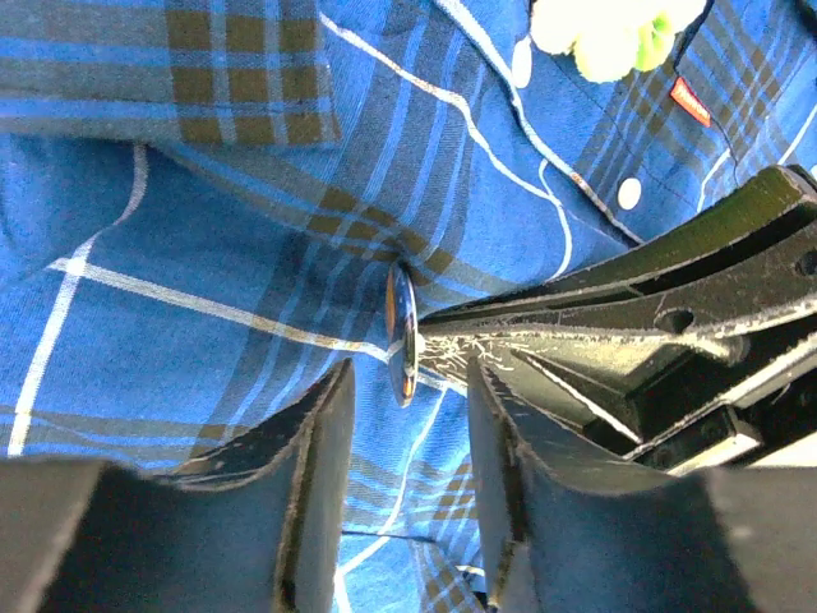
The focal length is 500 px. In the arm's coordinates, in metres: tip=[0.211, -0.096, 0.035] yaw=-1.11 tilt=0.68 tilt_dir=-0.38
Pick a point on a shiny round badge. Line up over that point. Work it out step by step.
Shiny round badge: at (401, 307)
Spot straight below the gripper: (378, 341)
Error right in the picture: about -0.001 m
Error up in the picture: about 0.019 m
Picture right, in the arm's axes = (cos(yaw), sin(yaw)) = (cos(-1.11), sin(-1.11)) = (0.445, -0.896)
Picture up, in the arm's axes = (-sin(yaw), cos(yaw)) = (0.896, 0.445)
Move = error right * picture right + error up * picture up = -0.001 * (0.445, -0.896) + 0.019 * (0.896, 0.445) = (0.017, 0.009) m
Target = tip + move = (0.211, -0.096) + (0.017, 0.009) = (0.228, -0.087) m
Distance to move = sqrt(0.017^2 + 0.009^2) = 0.019 m
Lined up already (within 0.02 m)? 0.019 < 0.02, so yes
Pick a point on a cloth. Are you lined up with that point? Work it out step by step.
Cloth: at (222, 166)
Spot straight below the gripper: (378, 341)
Error right in the picture: about -0.043 m
Error up in the picture: about 0.062 m
Picture right, in the arm's axes = (cos(yaw), sin(yaw)) = (cos(-1.11), sin(-1.11)) = (0.445, -0.896)
Picture up, in the arm's axes = (-sin(yaw), cos(yaw)) = (0.896, 0.445)
Move = error right * picture right + error up * picture up = -0.043 * (0.445, -0.896) + 0.062 * (0.896, 0.445) = (0.036, 0.066) m
Target = tip + move = (0.211, -0.096) + (0.036, 0.066) = (0.247, -0.030) m
Distance to move = sqrt(0.036^2 + 0.066^2) = 0.075 m
Lined up (within 0.02 m)? 0.075 >= 0.02, so no
